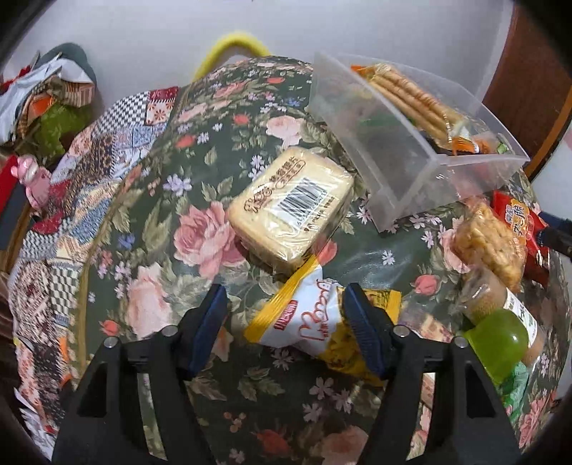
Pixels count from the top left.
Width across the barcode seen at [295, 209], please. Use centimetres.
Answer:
1.9 centimetres
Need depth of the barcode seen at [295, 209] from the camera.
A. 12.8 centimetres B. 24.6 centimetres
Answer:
A
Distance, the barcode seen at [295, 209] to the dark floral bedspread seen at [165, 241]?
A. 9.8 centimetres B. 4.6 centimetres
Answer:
A
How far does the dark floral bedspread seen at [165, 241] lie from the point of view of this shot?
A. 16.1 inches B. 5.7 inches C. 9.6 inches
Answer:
B
